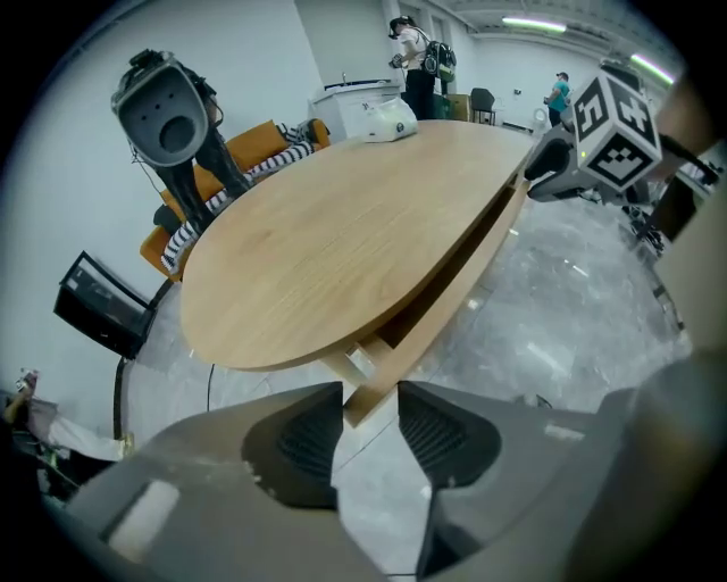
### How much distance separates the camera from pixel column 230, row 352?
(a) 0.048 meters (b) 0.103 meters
b

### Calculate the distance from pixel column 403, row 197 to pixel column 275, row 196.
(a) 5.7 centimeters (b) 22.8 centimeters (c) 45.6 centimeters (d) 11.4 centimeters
b

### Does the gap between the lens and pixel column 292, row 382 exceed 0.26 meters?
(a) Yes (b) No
a

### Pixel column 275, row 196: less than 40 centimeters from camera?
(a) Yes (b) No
a

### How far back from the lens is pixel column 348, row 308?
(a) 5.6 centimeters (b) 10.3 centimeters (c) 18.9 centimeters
b

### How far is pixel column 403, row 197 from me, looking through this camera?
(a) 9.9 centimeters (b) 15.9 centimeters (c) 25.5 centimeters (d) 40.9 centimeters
b

